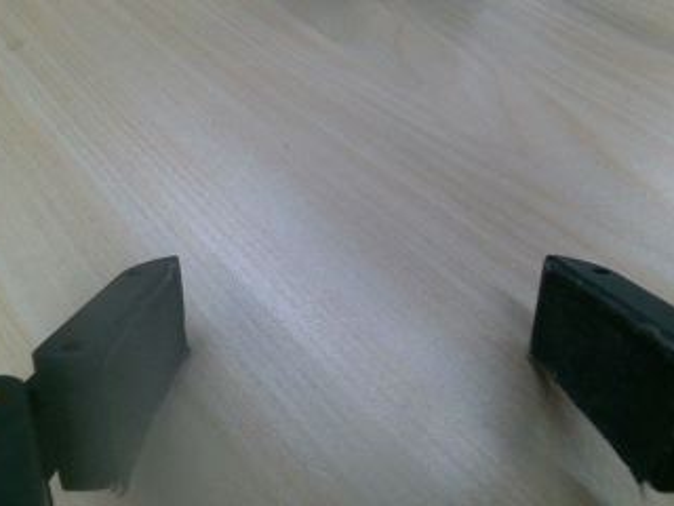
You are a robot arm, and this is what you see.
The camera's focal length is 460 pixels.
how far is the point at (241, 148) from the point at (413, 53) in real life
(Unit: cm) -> 6.6
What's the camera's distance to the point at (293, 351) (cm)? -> 10.3
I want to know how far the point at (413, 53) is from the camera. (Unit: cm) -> 15.0
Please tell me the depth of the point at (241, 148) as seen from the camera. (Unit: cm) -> 13.1
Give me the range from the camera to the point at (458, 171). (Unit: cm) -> 12.8
